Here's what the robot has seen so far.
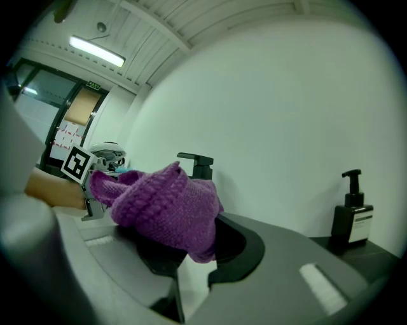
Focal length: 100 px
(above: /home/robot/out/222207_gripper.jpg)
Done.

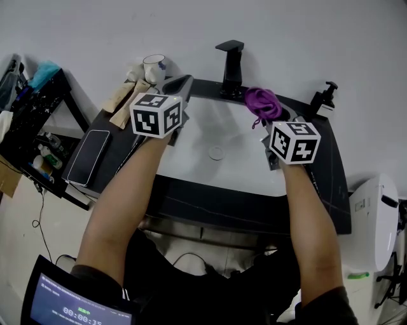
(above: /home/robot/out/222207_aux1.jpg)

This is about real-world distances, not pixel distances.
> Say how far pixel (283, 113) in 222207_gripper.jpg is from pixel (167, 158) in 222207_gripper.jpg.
The straight-line distance between pixel (283, 113) in 222207_gripper.jpg and pixel (167, 158) in 222207_gripper.jpg is 50.7 cm.
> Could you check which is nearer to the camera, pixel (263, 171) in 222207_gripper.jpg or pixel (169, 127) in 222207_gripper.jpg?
Comparing pixel (263, 171) in 222207_gripper.jpg with pixel (169, 127) in 222207_gripper.jpg, the nearer to the camera is pixel (263, 171) in 222207_gripper.jpg.
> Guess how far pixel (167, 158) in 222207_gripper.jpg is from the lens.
The estimated depth of pixel (167, 158) in 222207_gripper.jpg from the camera is 48.3 cm.
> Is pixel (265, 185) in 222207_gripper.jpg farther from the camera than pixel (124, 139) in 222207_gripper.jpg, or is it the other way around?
Between pixel (265, 185) in 222207_gripper.jpg and pixel (124, 139) in 222207_gripper.jpg, the greater distance from the camera belongs to pixel (124, 139) in 222207_gripper.jpg.
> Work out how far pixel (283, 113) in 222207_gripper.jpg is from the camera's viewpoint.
In camera coordinates, pixel (283, 113) in 222207_gripper.jpg has a depth of 20.4 cm.
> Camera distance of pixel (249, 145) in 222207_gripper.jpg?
Pixel (249, 145) in 222207_gripper.jpg sits 24.9 cm from the camera.
